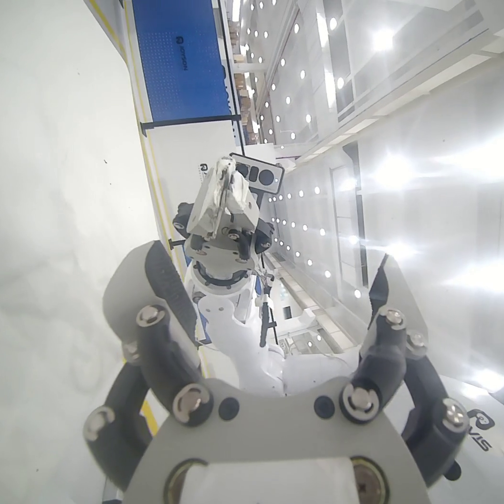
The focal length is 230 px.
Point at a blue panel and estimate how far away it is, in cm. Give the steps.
Pixel: (179, 56)
Opposite edges: (141, 64), (219, 51)
Span in pixels = √((219 − 141)² + (64 − 51)²) = 79 px
Physical span ≈ 88.7 cm
Depth = focal length × physical span ÷ span in pixels = 230 × 88.7 ÷ 79 = 258.2 cm
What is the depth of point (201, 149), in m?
2.774
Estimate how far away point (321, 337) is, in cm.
600.1
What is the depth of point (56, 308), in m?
0.232
